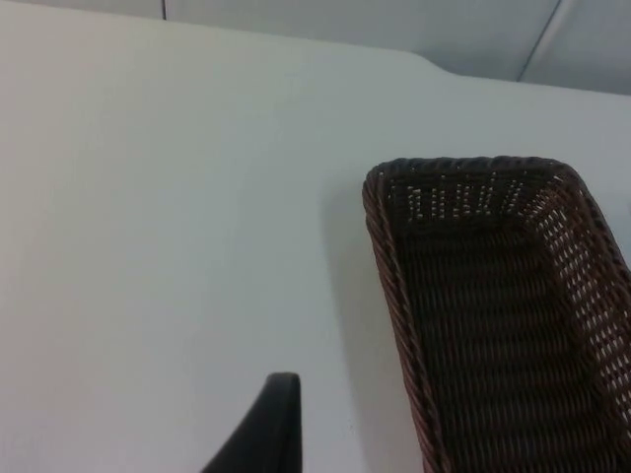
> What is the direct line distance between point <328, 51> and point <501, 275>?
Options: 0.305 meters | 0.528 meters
0.305 meters
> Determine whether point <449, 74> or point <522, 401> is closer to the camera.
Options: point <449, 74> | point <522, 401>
point <522, 401>
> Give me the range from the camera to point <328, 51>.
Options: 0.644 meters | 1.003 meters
0.644 meters
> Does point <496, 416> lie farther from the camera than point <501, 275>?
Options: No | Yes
No
